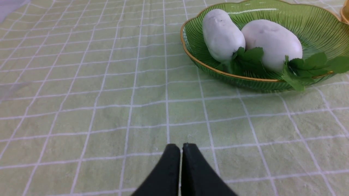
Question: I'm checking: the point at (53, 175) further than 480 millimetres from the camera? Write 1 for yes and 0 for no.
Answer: 0

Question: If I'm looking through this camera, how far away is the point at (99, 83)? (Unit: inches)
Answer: 14.3 inches.

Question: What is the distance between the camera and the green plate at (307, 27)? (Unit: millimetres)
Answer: 405 millimetres.

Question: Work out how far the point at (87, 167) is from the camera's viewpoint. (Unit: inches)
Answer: 10.1 inches.

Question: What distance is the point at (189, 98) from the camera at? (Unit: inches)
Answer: 12.7 inches.

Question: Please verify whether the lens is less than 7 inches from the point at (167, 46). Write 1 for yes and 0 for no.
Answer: 0

